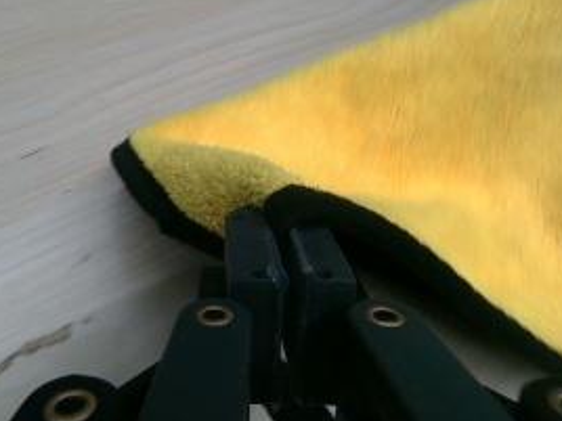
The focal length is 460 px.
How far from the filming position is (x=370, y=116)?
0.213 m

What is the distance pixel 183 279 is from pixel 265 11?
8.10 inches

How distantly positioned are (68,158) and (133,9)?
0.125 meters

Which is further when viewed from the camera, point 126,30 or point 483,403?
point 126,30

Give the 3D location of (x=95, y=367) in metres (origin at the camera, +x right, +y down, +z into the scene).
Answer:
(-0.063, 0.054, 0.149)

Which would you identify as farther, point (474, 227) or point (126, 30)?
point (126, 30)

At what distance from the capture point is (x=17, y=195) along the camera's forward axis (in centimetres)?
17.7

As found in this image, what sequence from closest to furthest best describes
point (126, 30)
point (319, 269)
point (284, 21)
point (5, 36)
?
point (319, 269) → point (5, 36) → point (126, 30) → point (284, 21)

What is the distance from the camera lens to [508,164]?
236mm

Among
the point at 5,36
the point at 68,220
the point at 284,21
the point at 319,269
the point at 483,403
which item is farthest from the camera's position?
the point at 284,21

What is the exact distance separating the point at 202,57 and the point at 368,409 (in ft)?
0.756

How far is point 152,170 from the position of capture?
164mm

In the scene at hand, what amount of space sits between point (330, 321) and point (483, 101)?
186 millimetres

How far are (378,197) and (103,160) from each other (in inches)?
4.86

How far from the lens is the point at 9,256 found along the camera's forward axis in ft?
0.528

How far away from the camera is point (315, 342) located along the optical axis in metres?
0.081

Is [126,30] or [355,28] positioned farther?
[355,28]

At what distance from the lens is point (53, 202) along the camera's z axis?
179mm

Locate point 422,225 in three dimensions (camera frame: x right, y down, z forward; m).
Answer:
(0.060, 0.006, 0.205)

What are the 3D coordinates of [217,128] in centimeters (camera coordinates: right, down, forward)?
(-2.7, -3.4, 18.8)

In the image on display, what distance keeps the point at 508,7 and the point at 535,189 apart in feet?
0.288

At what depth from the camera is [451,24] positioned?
22.0 cm

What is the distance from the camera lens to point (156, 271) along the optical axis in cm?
17.4
